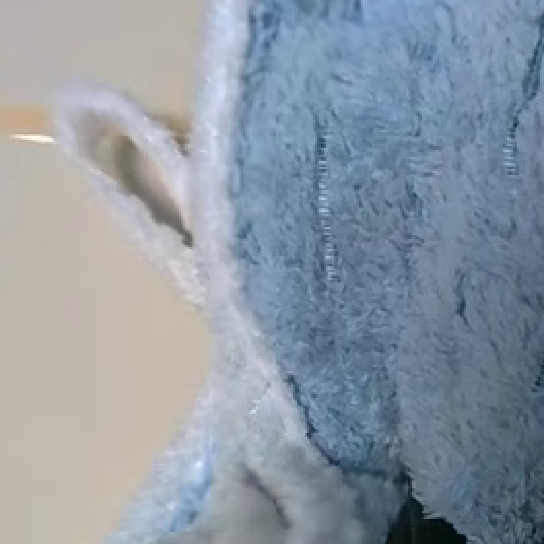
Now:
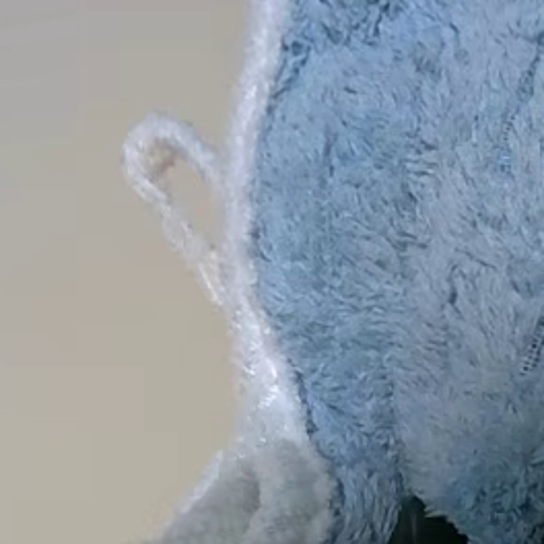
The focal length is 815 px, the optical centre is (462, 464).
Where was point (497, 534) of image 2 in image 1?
moved
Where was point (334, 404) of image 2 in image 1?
moved
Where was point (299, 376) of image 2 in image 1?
moved
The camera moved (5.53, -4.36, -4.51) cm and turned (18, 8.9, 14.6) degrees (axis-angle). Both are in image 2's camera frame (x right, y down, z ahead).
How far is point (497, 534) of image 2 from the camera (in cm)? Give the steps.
Same point in image 1: it moved, so can't triangulate
Estimated depth: about 10.9 cm
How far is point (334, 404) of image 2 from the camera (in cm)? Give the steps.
Same point in image 1: it moved, so can't triangulate
Estimated depth: about 12.0 cm
